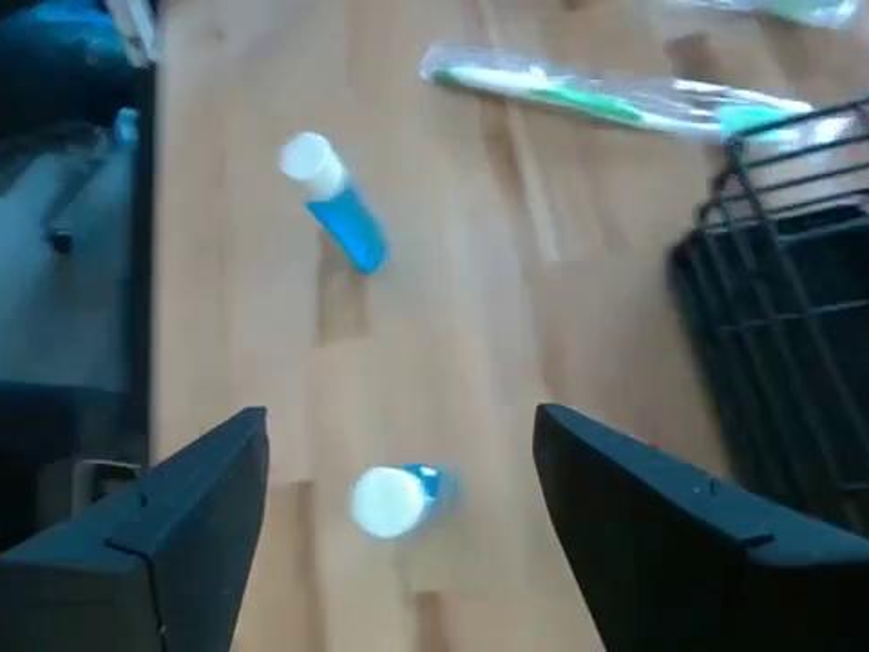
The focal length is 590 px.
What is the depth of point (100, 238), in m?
1.45
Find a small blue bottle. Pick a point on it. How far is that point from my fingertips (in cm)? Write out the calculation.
Where the fingertips would meet: pixel (412, 424), depth ≈ 10.9 cm
Small blue bottle: pixel (314, 169), depth ≈ 24.6 cm
Ahead = object depth - fingertip depth = 24.6 - 10.9 = 13.7 cm
Right of the fingertips ≈ -2.8 cm
Down from the fingertips ≈ -8.4 cm
Straight-line distance = sqrt(ahead^2 + right^2 + down^2) = sqrt(13.7^2 + (-2.8)^2 + (-8.4)^2) = 16.3 cm
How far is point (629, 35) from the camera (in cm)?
32.3
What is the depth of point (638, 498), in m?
0.07
